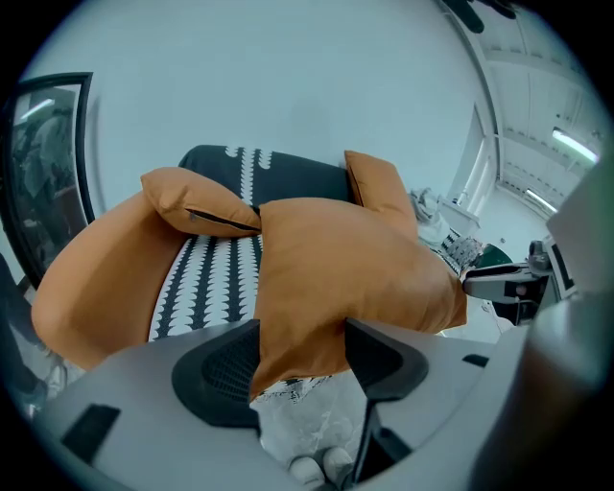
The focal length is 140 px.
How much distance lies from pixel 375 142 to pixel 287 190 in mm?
595

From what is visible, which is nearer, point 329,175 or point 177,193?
point 177,193

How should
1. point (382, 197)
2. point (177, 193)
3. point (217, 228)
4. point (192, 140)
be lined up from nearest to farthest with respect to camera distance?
point (177, 193)
point (217, 228)
point (192, 140)
point (382, 197)

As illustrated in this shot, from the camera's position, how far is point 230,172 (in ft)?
1.537

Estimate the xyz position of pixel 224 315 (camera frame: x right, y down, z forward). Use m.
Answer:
(-0.142, 0.118, 0.223)

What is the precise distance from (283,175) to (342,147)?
34.9 cm

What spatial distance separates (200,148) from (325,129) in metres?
0.538

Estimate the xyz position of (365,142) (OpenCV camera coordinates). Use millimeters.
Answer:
(315, -565, 652)

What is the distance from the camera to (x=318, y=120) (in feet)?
1.731

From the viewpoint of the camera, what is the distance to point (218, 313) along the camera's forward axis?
223mm

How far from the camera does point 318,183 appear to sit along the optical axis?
62.1cm

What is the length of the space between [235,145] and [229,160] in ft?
0.292

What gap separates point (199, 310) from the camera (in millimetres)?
218

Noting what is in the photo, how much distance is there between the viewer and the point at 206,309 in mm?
224

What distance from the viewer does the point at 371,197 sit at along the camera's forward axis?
59.5cm

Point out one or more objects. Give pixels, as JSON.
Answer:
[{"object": "cushion", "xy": [344, 279]}]

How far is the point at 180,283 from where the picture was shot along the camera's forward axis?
0.833 ft

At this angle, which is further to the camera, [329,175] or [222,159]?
[329,175]
